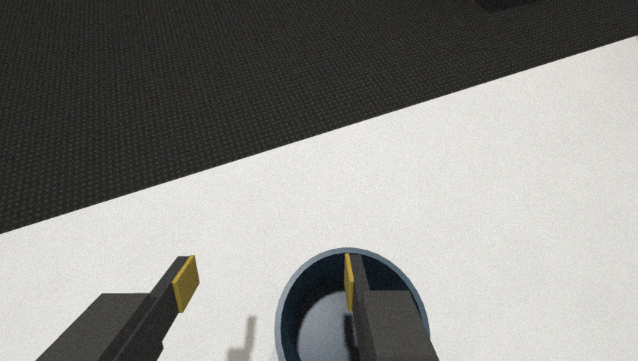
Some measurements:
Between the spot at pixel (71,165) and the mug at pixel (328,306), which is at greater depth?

It would be the spot at pixel (71,165).

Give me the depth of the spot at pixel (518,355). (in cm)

Its depth is about 21.0 cm.

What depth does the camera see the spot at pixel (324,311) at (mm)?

The spot at pixel (324,311) sits about 220 mm away.

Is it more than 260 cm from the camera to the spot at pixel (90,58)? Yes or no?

no

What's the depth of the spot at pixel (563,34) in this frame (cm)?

That's 155.0 cm.

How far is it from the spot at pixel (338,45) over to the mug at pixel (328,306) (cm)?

Just about 152.0 cm.

